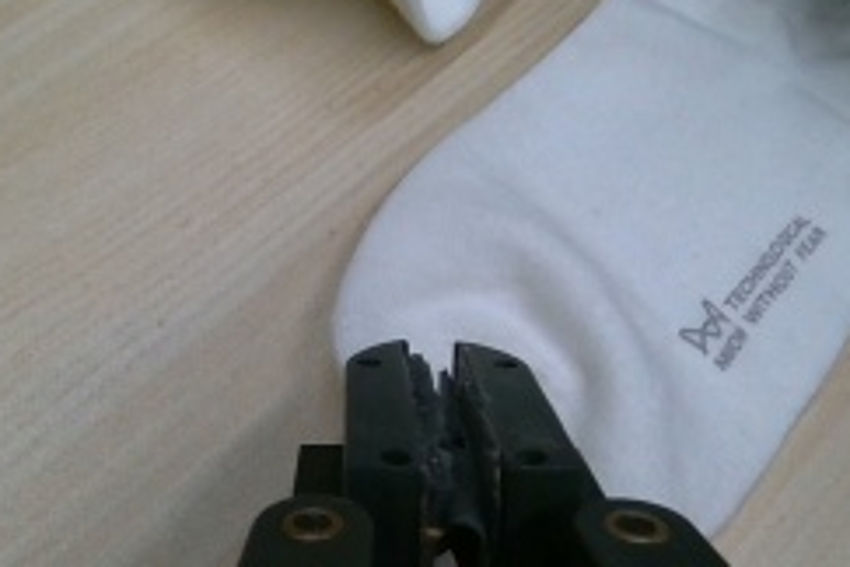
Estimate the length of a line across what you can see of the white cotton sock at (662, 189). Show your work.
Actual size: about 8.0 cm
Edges: (529, 79), (844, 341)
Size in pixels = sqrt((844 - 529)^2 + (341 - 79)^2) = 410 px
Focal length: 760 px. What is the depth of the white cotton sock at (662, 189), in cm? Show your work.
Distance = focal length * actual size / size in pixels = 760 * 8.0 / 410 = 14.8 cm
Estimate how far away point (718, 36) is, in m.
0.173
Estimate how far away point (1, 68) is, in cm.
13.9
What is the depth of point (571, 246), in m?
0.141
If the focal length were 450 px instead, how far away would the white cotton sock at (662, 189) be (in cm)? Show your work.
Distance = focal length * actual size / size in pixels = 450 * 8.0 / 410 = 8.8 cm
